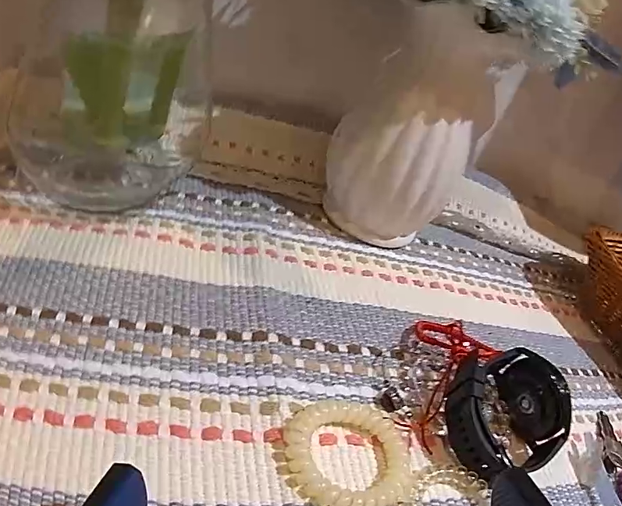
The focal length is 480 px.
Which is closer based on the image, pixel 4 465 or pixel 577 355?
pixel 4 465

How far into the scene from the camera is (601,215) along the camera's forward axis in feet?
1.716

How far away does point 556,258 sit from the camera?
16.93 inches

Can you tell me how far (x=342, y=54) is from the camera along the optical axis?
14.61 inches

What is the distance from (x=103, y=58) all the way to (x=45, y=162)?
76 millimetres

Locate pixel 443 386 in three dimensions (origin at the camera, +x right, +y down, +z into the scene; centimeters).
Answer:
(7.0, 6.9, 23.9)

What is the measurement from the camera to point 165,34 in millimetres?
228

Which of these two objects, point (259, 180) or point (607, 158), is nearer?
point (259, 180)

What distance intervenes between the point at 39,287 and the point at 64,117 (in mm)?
100

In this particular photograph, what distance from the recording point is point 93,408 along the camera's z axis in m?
0.169

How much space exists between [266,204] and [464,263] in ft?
0.525

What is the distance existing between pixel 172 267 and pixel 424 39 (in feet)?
0.644

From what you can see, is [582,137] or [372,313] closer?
[372,313]

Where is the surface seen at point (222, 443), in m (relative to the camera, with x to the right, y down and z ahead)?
(-0.035, 0.074, 0.176)

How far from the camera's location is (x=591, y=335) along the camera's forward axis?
354 mm

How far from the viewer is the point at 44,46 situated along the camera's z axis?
20.8 cm

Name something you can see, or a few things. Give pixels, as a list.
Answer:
- red cord (434, 340)
- cream band (344, 457)

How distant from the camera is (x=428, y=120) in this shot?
0.282 metres
